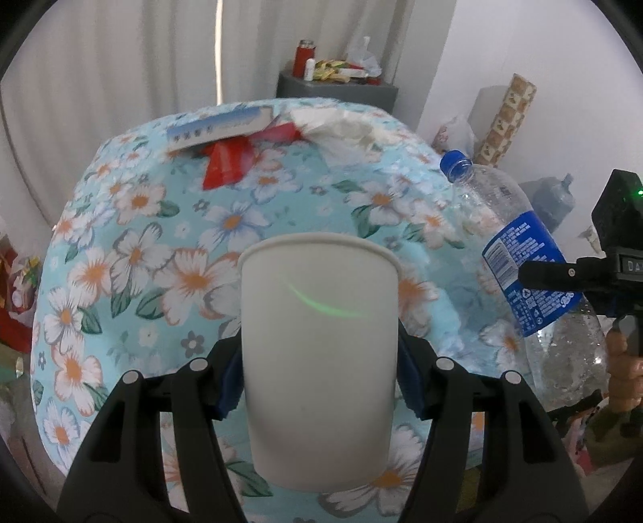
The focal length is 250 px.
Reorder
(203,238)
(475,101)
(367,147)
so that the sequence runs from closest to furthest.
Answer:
(203,238) → (367,147) → (475,101)

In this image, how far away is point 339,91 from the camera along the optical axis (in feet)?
2.85

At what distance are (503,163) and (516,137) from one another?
0.21 metres

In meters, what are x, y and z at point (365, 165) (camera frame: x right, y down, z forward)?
(0.053, -0.112, 0.291)

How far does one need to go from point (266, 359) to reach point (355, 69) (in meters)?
1.28

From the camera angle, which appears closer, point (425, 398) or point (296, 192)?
point (425, 398)

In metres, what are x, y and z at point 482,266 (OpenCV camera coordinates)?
(0.170, 0.011, 0.226)

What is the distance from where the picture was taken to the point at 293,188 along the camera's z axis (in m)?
0.25

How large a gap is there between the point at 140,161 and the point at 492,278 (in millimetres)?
456

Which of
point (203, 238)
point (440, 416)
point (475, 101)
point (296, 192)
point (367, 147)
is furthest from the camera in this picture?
point (475, 101)

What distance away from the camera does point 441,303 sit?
0.19m

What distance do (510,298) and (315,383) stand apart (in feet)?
0.54

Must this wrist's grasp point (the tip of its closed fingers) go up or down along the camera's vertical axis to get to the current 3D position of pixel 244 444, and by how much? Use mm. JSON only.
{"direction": "down", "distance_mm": 76}

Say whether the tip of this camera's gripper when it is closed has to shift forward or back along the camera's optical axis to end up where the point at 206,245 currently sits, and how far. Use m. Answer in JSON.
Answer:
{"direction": "forward", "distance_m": 0.058}

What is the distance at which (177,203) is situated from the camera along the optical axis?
0.21m

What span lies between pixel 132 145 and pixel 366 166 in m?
0.37

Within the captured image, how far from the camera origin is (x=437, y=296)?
0.19m

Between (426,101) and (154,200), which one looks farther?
(426,101)

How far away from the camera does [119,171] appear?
23.8cm

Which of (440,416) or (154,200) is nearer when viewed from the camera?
(440,416)

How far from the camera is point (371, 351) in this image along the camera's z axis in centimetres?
7.7

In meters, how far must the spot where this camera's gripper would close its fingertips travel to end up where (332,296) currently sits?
0.06

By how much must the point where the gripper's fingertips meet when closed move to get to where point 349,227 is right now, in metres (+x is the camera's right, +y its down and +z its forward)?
(0.024, -0.060, 0.092)

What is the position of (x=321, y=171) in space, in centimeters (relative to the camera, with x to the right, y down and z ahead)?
(-0.2, -9.7, 27.5)

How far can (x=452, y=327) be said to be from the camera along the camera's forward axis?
177 mm

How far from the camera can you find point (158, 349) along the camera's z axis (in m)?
0.13

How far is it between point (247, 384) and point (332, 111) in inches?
14.03
